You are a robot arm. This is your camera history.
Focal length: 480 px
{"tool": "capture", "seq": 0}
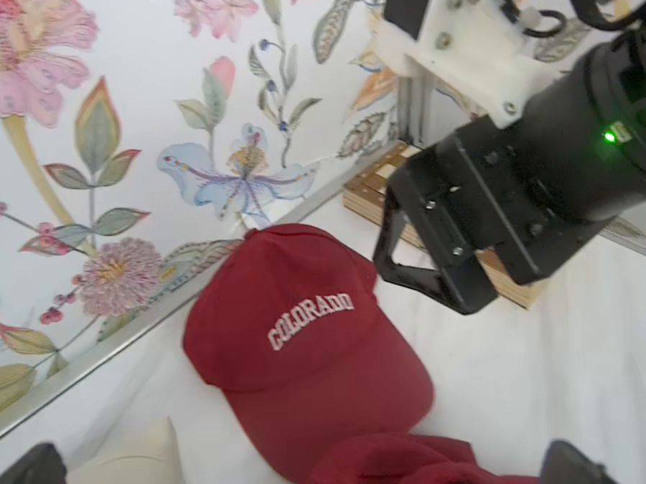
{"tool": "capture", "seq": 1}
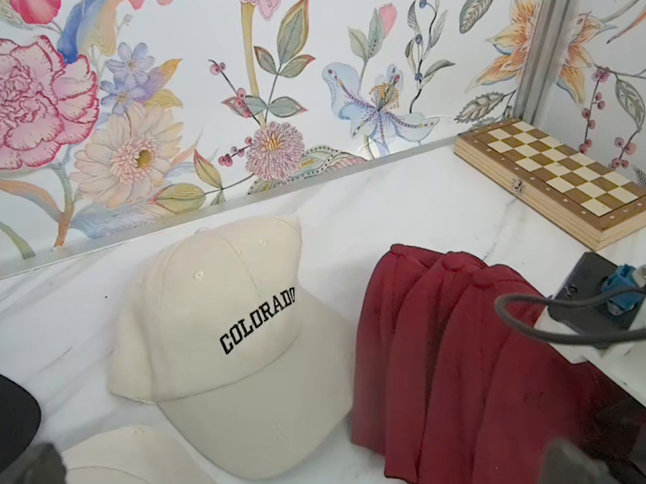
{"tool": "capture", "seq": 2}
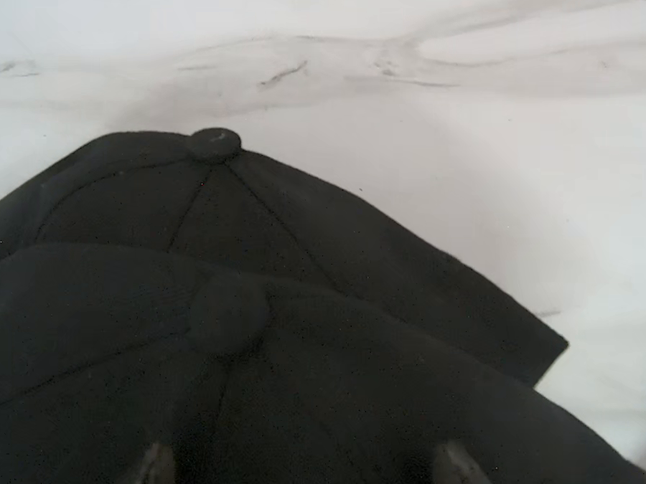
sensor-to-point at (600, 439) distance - 0.100m
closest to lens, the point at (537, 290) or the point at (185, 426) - the point at (185, 426)
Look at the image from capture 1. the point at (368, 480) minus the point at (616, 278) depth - 0.135m
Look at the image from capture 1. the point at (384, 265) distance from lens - 0.412m
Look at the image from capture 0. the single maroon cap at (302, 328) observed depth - 0.411m
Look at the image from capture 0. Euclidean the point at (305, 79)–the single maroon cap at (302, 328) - 0.310m
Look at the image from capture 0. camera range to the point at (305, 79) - 0.584m
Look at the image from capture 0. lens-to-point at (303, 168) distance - 0.652m
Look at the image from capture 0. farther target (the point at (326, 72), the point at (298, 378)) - the point at (326, 72)
